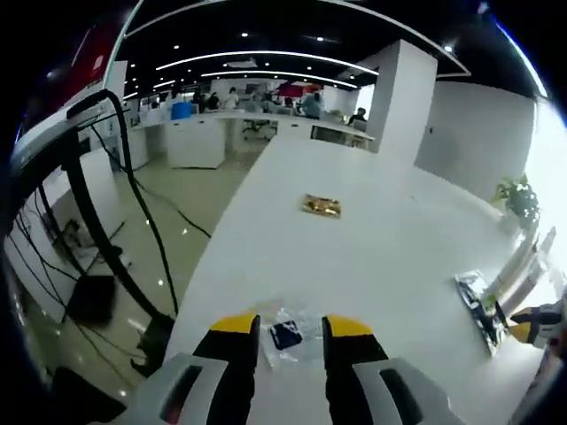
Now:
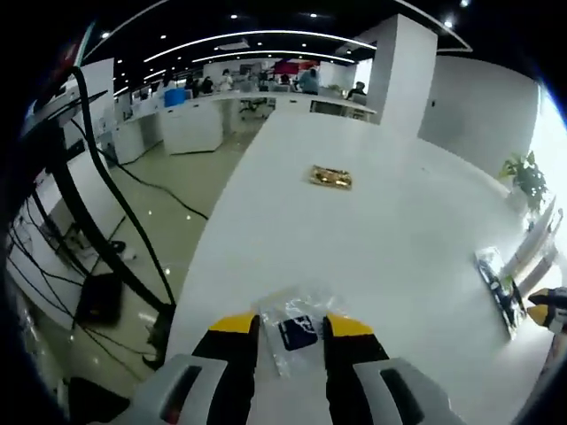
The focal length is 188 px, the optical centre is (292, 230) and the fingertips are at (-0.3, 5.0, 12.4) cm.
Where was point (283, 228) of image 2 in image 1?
[277, 249]
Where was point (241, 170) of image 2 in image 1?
[243, 193]
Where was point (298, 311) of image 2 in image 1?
[286, 316]
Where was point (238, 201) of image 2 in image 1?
[240, 222]
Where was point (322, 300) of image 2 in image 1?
[306, 309]
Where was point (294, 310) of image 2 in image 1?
[283, 315]
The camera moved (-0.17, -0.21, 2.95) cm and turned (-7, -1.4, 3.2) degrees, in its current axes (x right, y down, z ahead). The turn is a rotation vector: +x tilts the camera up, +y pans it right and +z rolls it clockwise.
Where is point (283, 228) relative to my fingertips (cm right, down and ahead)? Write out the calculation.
In image 1: (277, 249)
Lens distortion: small
With the camera's turn undone = (277, 249) rotated by (7, 1.4, -3.2) degrees = (282, 227)
Shift in x = 282 − 283 = -1 px, too small to triangulate
Depth by eye ≈ 19.1 cm
Right of the camera ≈ -0.8 cm
Down from the camera ≈ -0.1 cm
Offset = (right, down, depth) − fingertips = (-0.8, -0.1, 19.1) − (-0.3, 5.0, 12.4) = (-0.5, -5.1, 6.7) cm
Between the fingers? no
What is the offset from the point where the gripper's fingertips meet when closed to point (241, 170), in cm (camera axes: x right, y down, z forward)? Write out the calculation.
In image 1: (243, 193)
Lens distortion: small
With the camera's turn undone = (243, 193) rotated by (7, 1.4, -3.2) degrees = (244, 172)
Shift in x = 244 − 241 = 3 px, too small to triangulate
Depth by eye ≈ 28.0 cm
Right of the camera ≈ -8.1 cm
Down from the camera ≈ -9.5 cm
Offset = (right, down, depth) − fingertips = (-8.1, -9.5, 28.0) − (-0.3, 5.0, 12.4) = (-7.8, -14.5, 15.6) cm
Between the fingers? no
